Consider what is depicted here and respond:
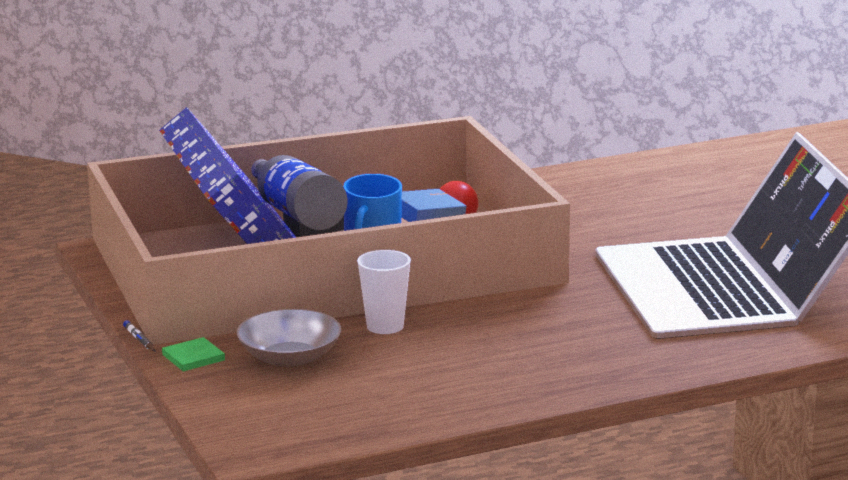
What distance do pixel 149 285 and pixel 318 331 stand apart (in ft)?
0.755

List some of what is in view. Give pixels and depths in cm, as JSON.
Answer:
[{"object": "laptop", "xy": [746, 261], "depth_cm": 302.8}, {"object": "box", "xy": [223, 181], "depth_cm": 285.6}]

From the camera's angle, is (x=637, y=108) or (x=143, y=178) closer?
(x=143, y=178)

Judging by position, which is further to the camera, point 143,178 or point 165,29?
point 165,29

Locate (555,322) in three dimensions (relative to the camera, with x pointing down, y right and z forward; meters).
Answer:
(0.112, 0.178, 2.869)

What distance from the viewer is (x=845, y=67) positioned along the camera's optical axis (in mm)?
5051

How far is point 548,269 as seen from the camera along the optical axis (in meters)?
2.975

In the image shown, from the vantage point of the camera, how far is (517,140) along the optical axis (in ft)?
17.994

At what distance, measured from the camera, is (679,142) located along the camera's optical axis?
17.381 feet

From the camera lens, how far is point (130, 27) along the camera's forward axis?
5859 millimetres

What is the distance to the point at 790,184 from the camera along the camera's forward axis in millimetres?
3021

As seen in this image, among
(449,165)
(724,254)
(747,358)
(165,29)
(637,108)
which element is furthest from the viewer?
(165,29)

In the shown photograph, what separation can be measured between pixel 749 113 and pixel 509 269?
236.6 cm

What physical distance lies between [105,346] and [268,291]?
2.186 meters

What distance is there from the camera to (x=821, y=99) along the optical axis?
5104 mm

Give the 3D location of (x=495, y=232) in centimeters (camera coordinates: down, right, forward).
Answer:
(-1.0, 9.9, 292.5)

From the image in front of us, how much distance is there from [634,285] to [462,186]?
1.140 ft

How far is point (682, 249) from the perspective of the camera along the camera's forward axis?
120.81 inches
